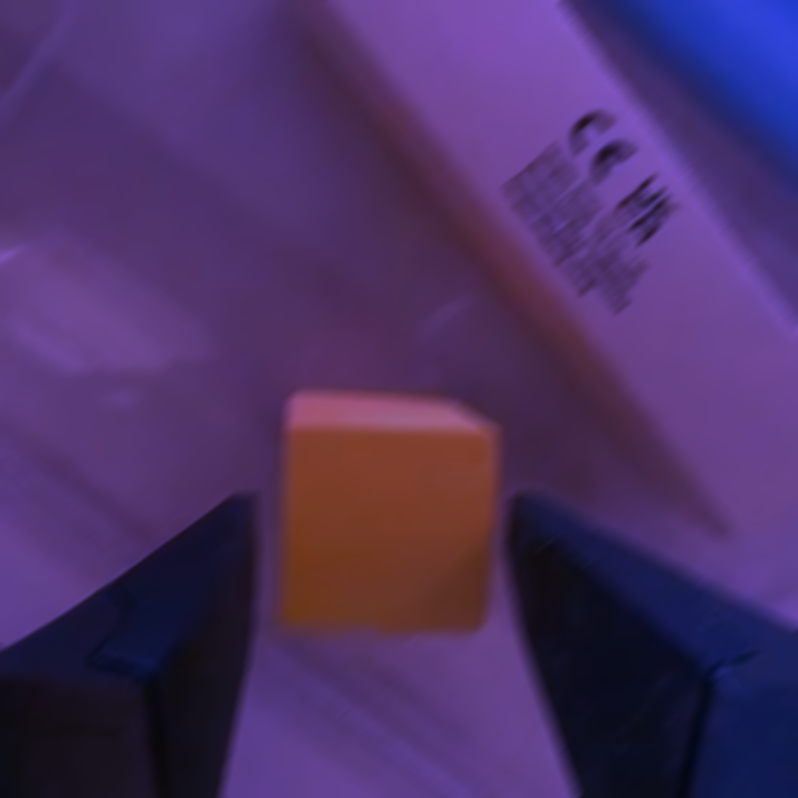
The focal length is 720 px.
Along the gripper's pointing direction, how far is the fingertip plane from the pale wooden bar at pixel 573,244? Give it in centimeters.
1.7 cm
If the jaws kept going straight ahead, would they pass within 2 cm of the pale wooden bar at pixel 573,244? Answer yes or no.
No
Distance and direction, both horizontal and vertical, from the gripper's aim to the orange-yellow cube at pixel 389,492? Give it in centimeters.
Left 0.1 cm, up 0.9 cm
